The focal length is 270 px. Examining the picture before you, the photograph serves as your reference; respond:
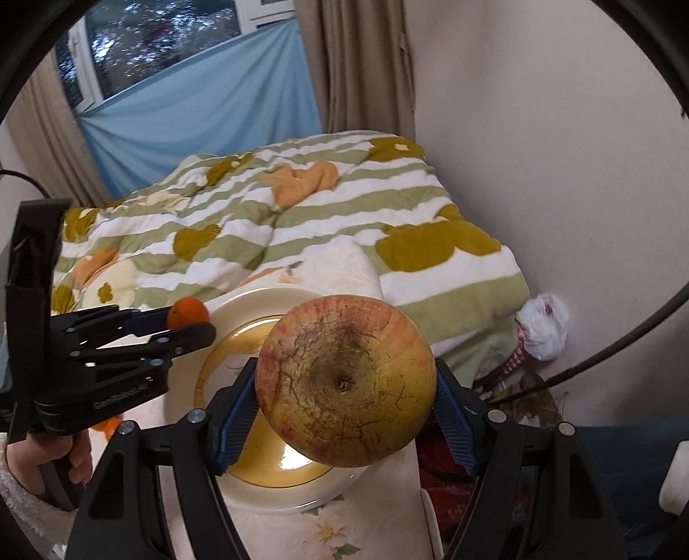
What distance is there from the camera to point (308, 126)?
119.6cm

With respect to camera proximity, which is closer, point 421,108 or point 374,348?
point 374,348

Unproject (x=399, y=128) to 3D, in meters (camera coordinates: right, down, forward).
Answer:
(0.262, -0.802, 1.072)

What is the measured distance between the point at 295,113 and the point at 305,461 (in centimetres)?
143.9

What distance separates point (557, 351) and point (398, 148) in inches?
32.02

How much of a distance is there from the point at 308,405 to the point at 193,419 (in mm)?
38

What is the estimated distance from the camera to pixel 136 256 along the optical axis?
61.1 centimetres

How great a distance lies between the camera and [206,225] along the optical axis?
2.318 ft

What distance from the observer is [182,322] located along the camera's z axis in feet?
0.564

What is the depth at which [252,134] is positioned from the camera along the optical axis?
3.746ft

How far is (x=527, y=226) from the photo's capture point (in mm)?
556

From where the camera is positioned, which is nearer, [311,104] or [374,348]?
[374,348]

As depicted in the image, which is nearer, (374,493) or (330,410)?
(330,410)

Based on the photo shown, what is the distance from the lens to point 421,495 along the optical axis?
146mm

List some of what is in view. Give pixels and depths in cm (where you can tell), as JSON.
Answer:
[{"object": "mandarin", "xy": [187, 312], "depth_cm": 17.2}, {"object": "green-striped quilt", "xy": [302, 216], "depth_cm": 67.9}, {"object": "large red-yellow apple", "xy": [345, 384], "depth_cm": 8.3}, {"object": "dark cable", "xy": [625, 345]}, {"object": "crumpled plastic bag", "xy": [543, 332], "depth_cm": 48.1}, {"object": "wall", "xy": [538, 129], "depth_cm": 38.7}]

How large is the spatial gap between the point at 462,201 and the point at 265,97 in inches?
41.56

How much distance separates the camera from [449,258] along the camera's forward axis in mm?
401

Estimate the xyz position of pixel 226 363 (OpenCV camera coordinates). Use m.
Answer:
(-0.116, 0.067, 0.235)
